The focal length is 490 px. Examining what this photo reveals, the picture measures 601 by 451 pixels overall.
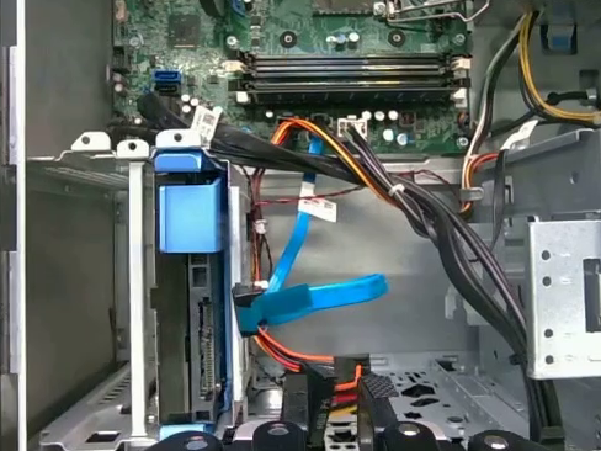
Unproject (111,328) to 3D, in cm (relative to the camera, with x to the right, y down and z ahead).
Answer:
(-12.7, 6.9, 32.9)

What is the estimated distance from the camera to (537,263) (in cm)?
18.7

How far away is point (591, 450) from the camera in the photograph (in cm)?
20.5

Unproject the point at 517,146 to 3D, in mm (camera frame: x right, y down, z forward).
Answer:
(118, -43, 261)

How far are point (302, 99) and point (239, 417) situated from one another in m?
0.197

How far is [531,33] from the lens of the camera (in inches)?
13.45

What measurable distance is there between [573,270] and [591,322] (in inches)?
0.84

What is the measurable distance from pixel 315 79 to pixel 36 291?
0.674 feet

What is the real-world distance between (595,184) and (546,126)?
142mm

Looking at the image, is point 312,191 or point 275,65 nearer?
point 312,191

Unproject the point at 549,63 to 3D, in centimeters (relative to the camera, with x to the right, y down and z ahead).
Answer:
(17.9, -11.6, 34.3)

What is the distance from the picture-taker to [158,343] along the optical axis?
19.4cm

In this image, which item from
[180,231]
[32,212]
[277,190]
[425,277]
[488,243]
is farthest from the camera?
[425,277]

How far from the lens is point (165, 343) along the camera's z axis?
7.66 inches

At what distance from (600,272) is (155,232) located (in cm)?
17.4

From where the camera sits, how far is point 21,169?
0.590 ft

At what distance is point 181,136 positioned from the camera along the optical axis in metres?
0.190

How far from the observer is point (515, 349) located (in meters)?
0.219

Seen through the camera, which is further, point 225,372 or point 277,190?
point 277,190

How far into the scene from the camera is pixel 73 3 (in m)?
0.261

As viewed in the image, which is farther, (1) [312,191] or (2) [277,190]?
(2) [277,190]

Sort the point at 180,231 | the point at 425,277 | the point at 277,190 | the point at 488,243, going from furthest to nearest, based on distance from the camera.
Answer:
the point at 425,277, the point at 277,190, the point at 488,243, the point at 180,231

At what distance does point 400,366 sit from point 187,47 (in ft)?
0.866
